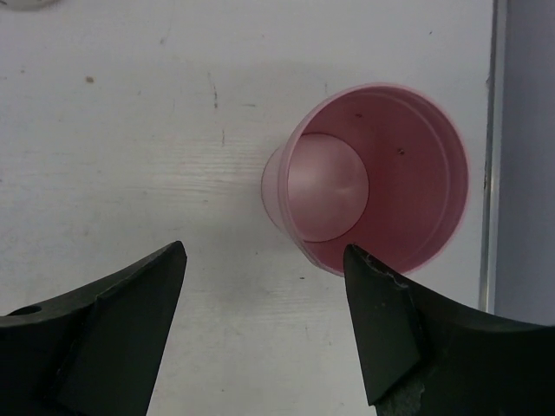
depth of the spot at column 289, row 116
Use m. 0.327 meters
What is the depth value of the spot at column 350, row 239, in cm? 31.1 centimeters
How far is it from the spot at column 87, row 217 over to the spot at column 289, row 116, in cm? 21.0 centimeters
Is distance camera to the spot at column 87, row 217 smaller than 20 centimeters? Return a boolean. False
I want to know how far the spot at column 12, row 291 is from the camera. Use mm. 306 millimeters
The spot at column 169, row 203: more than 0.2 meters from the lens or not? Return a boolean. True
